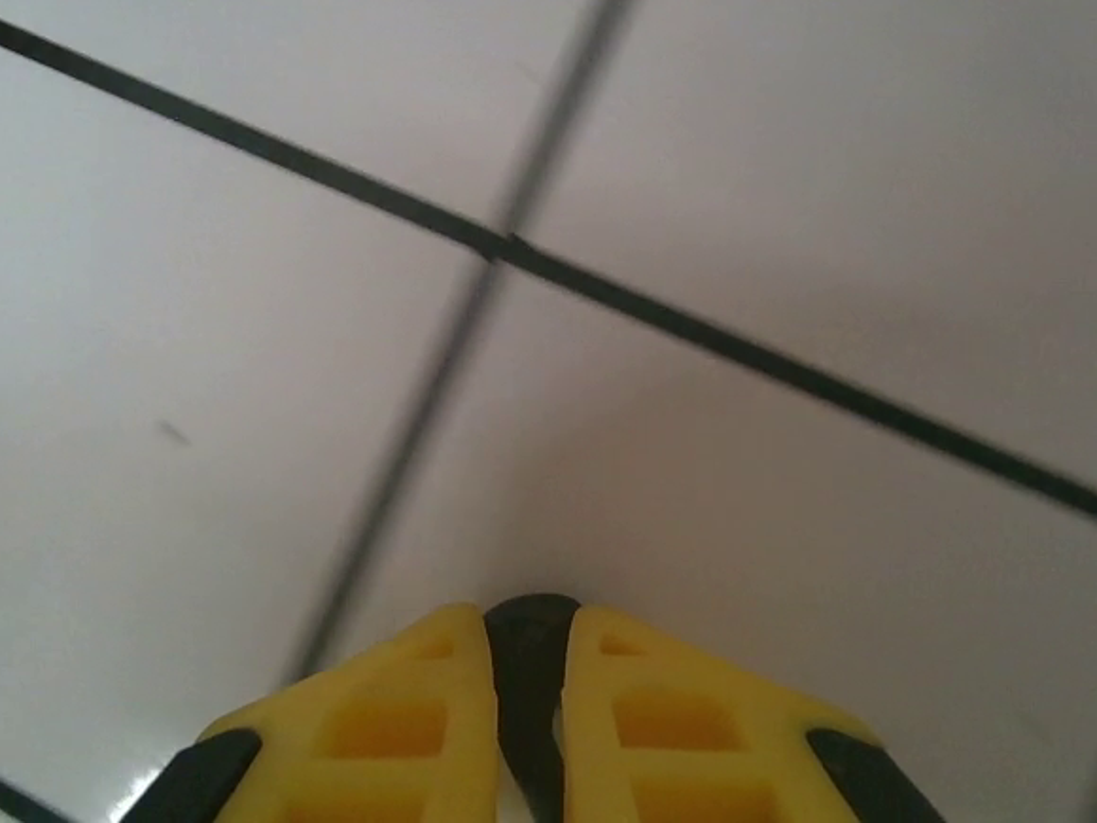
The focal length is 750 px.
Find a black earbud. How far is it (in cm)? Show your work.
Pixel: (530, 663)
Endpoints: (518, 784), (533, 594)
Apparent span = √((533 − 518)² + (784 − 594)²) = 191 px
Actual span ≈ 2.4 cm
Distance = focal length × actual span / apparent span = 750 × 2.4 / 191 = 9.4 cm
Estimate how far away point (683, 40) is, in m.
0.104
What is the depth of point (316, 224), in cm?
10.7
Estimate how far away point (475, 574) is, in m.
0.101
